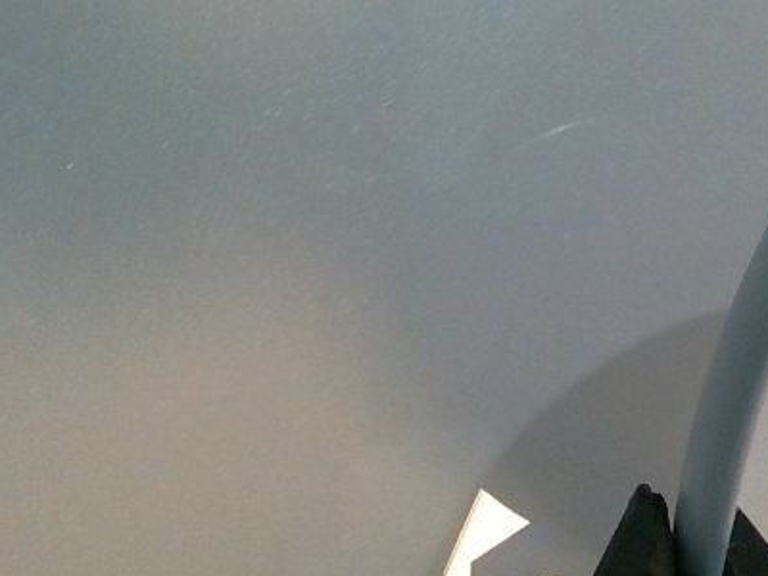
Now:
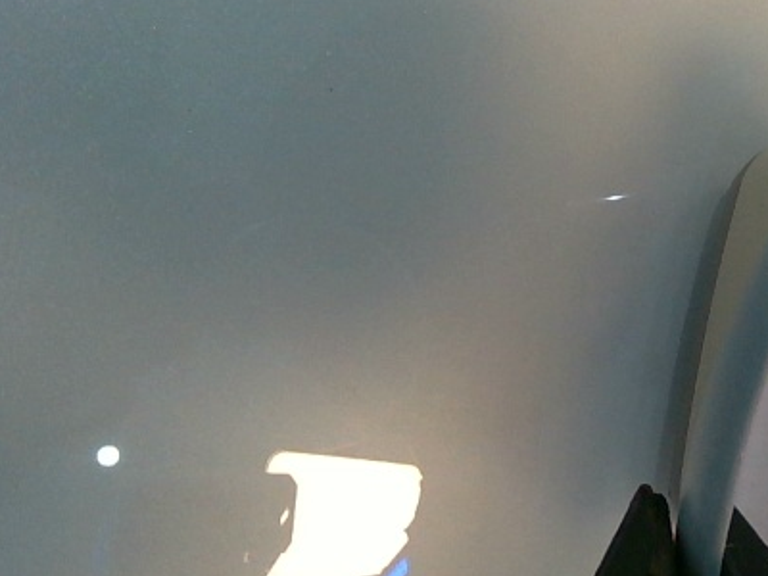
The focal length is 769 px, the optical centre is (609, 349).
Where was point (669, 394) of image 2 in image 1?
out of view
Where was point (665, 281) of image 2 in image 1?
out of view
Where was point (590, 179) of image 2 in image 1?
out of view
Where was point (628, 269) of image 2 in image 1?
out of view
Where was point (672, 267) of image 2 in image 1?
out of view
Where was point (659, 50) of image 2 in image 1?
out of view
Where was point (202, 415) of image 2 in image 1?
out of view
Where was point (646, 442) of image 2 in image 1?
out of view
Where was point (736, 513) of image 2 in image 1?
on the gripper
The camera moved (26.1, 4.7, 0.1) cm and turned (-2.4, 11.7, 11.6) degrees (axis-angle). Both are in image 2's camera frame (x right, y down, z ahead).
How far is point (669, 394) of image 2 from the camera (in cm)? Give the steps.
Same point in image 1: out of view, so can't triangulate
Depth by eye ≈ 44.1 cm
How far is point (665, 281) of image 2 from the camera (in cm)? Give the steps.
Same point in image 1: out of view, so can't triangulate
Depth by eye ≈ 43.6 cm
